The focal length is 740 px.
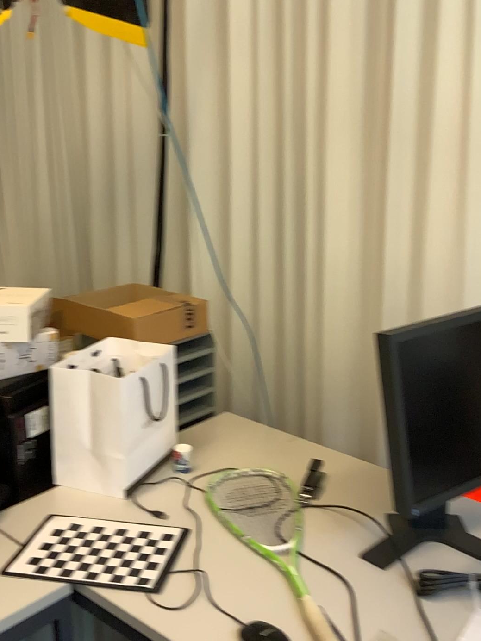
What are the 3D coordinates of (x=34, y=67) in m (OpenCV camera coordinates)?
(-0.81, -0.99, 2.88)

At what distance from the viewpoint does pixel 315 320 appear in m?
2.25

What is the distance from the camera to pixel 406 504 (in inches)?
55.5

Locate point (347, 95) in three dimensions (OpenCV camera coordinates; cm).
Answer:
(30, -62, 201)

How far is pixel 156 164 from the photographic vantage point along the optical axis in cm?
255

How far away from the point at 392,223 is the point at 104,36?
0.90 metres

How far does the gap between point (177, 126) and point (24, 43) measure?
93 cm

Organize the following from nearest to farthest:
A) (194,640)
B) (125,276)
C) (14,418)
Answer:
(194,640) < (14,418) < (125,276)

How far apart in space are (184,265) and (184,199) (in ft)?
0.82

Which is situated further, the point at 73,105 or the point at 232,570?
the point at 73,105

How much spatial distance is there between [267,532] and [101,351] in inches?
24.9

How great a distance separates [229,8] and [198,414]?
1.24 meters

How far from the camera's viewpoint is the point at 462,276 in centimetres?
195

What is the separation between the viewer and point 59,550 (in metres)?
1.54

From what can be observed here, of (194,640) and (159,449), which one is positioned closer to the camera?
(194,640)

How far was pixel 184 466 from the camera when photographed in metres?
1.92

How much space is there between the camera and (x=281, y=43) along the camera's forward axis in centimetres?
212

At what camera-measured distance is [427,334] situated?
4.61ft

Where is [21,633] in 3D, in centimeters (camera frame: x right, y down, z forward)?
(-41, 59, 145)

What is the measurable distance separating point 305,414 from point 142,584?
1.04 m

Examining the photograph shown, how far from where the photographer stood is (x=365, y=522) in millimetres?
1663

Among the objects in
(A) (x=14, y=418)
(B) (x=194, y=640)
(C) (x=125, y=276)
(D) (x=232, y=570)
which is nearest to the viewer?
(B) (x=194, y=640)
